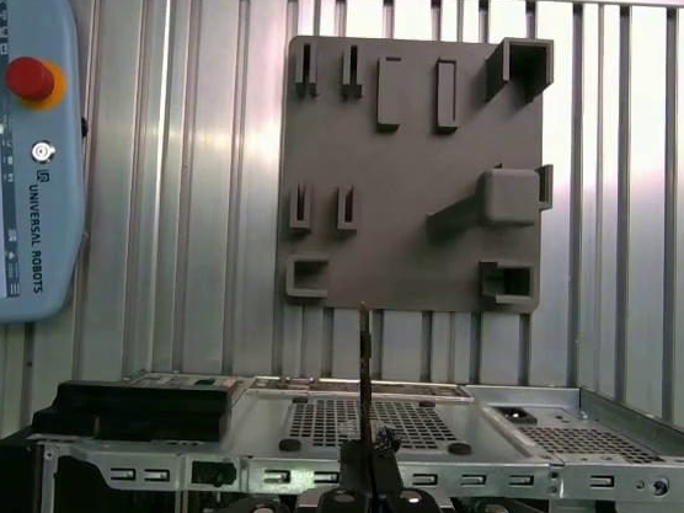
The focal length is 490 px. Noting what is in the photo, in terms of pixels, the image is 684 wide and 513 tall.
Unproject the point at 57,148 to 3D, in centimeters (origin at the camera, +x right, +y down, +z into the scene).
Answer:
(-20.9, -7.9, 35.2)

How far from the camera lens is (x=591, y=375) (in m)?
0.39

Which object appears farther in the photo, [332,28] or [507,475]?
[332,28]

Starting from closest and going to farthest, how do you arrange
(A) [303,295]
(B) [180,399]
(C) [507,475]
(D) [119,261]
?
(C) [507,475]
(B) [180,399]
(A) [303,295]
(D) [119,261]

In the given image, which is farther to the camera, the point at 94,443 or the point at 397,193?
the point at 397,193

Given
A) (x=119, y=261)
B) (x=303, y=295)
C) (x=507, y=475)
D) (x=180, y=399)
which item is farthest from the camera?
(x=119, y=261)

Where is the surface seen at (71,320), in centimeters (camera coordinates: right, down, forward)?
(-21.5, 5.1, 38.2)

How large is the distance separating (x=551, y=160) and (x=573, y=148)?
2.2 cm

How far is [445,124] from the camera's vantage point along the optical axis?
37.9 centimetres

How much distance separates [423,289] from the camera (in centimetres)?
38.6

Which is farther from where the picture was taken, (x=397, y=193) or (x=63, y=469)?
(x=397, y=193)

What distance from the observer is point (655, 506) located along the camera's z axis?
0.729 feet

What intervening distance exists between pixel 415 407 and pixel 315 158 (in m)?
0.20

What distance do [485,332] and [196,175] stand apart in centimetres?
26.4

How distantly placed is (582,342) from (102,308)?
0.39m

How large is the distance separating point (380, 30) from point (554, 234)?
0.718ft

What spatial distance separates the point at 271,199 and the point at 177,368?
15.3 centimetres

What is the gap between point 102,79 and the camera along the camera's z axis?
1.278ft

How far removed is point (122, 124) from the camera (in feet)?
1.28

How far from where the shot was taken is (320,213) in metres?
0.39

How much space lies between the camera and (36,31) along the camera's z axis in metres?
0.36

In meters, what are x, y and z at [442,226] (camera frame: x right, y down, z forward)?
(0.076, -0.023, 0.372)

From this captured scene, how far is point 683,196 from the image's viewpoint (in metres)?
0.40
